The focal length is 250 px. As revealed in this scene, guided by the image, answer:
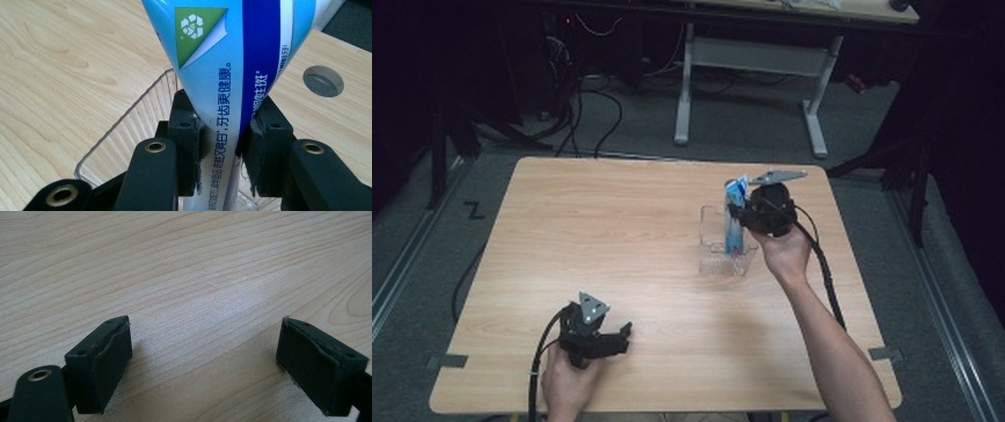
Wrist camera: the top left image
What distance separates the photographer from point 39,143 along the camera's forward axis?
27.3cm

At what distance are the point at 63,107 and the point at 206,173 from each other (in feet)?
0.830

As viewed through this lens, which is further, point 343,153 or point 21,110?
point 21,110

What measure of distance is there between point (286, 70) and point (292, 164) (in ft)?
0.894

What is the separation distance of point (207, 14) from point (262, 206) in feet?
0.690

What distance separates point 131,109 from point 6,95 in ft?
0.764

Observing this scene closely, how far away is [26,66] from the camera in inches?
13.01

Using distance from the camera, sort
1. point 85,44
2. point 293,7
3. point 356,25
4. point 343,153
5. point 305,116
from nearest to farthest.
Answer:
1. point 293,7
2. point 343,153
3. point 305,116
4. point 85,44
5. point 356,25

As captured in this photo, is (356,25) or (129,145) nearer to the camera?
(129,145)

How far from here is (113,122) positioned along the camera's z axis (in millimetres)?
283

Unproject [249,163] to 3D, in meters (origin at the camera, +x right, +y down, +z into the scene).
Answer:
(0.022, 0.019, 0.085)

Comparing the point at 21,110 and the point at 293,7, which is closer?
the point at 293,7

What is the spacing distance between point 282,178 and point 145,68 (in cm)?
26.8

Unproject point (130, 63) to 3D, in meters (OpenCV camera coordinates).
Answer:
(-0.071, -0.055, 0.329)

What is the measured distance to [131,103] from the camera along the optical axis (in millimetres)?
295

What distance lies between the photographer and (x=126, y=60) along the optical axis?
33.1 cm

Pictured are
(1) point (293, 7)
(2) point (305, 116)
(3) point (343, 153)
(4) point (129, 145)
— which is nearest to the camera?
(1) point (293, 7)

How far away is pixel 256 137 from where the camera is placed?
0.077 m

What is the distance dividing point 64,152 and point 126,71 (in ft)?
0.387

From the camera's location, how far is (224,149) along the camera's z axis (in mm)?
87

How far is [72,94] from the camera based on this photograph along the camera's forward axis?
0.304 metres

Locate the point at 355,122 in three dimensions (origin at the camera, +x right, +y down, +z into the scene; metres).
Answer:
(0.189, 0.019, 0.271)

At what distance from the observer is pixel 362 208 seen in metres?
0.050
